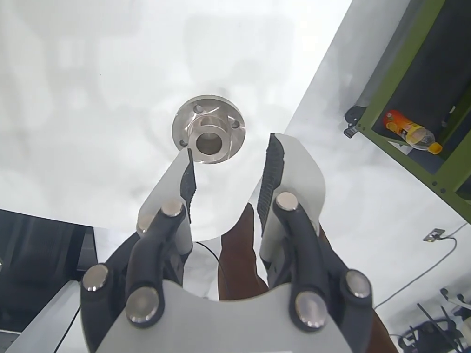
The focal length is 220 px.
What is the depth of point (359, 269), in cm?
148.8
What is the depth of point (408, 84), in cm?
68.1
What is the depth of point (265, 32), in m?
0.14
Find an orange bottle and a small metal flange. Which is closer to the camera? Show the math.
Orange bottle: pixel (411, 134), depth ≈ 66.5 cm
Small metal flange: pixel (207, 136), depth ≈ 15.6 cm
Compare the depths: 15.6 < 66.5
Closer to the camera: small metal flange
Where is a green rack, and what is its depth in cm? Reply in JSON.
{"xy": [413, 33], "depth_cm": 62.5}
